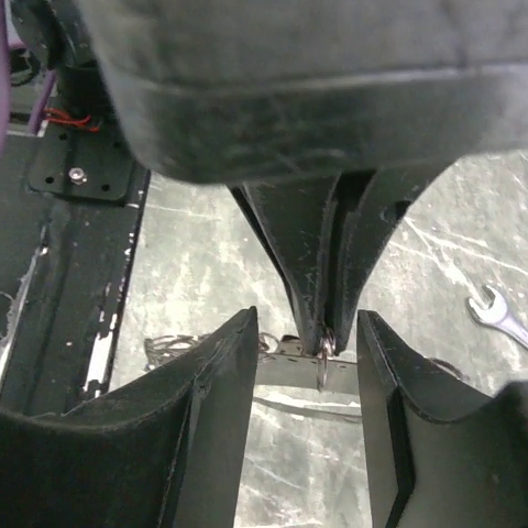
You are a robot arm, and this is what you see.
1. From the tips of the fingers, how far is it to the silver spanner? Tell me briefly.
approx 29.0 centimetres
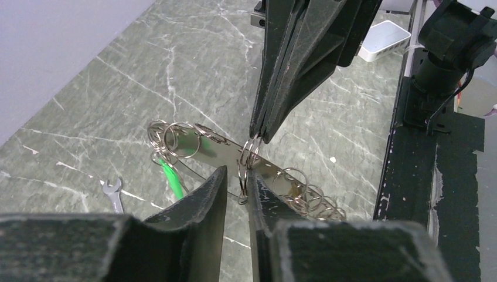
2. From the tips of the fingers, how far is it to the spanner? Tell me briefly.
approx 35.6 centimetres
